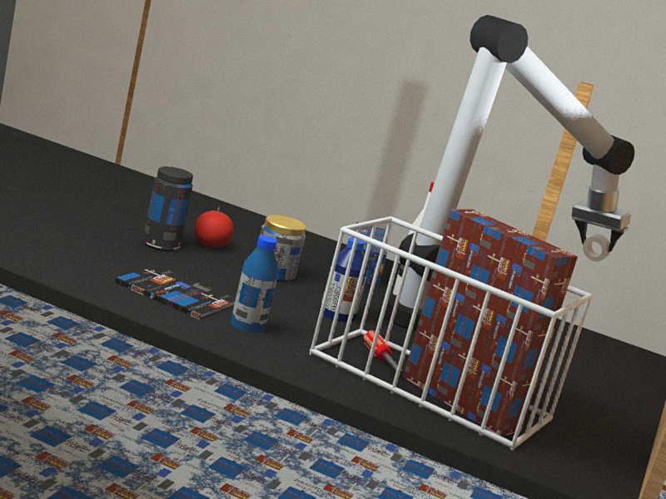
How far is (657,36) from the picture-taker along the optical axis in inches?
180.51

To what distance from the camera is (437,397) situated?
64.76 inches

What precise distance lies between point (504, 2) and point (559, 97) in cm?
287.4

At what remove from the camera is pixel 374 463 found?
343.2cm

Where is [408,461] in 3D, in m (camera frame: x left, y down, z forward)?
(-0.247, 0.697, 3.500)

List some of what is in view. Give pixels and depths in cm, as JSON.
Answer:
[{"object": "box", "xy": [504, 271], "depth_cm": 154.8}, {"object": "screwdriver", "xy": [380, 349], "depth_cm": 172.8}]

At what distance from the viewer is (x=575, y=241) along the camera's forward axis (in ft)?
15.95

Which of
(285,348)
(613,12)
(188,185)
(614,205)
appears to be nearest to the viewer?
(285,348)

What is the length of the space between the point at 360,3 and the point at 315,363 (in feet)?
11.00

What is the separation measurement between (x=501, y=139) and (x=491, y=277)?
3.33 m

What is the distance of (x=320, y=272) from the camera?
210.4cm

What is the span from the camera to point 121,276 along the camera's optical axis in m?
1.79

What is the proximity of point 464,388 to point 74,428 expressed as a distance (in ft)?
6.17

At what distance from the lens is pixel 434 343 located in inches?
64.74

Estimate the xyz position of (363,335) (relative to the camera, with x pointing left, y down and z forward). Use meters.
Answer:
(-0.052, 0.147, 1.829)

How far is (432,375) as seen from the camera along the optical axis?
1650mm

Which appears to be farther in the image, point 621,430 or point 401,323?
point 401,323

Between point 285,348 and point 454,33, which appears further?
point 454,33
